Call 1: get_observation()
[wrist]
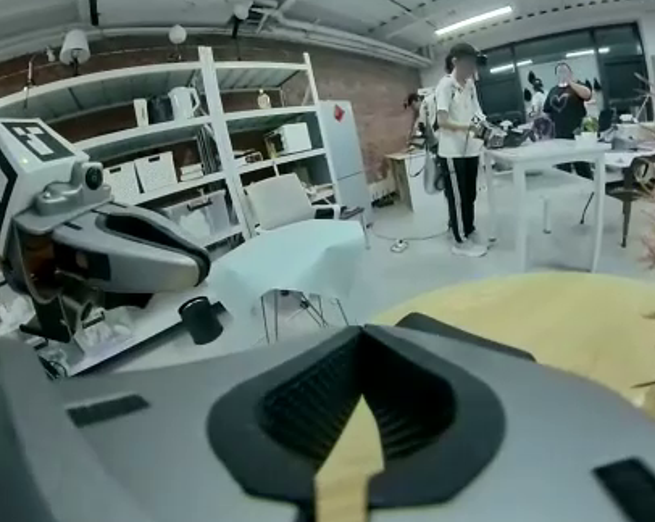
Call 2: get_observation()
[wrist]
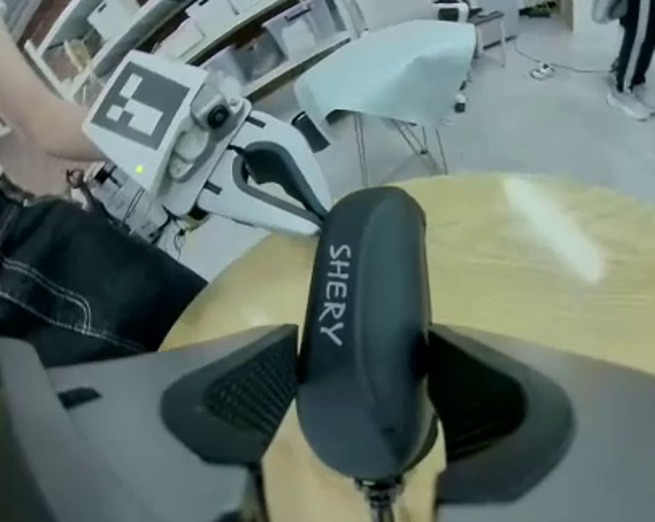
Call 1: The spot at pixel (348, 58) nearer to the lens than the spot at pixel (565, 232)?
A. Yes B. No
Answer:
B
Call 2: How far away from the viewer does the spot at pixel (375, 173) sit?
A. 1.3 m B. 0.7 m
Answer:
A
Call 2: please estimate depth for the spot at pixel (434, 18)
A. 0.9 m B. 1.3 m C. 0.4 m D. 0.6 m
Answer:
A
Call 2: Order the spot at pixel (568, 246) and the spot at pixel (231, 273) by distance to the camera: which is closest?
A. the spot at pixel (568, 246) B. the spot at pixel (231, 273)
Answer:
A
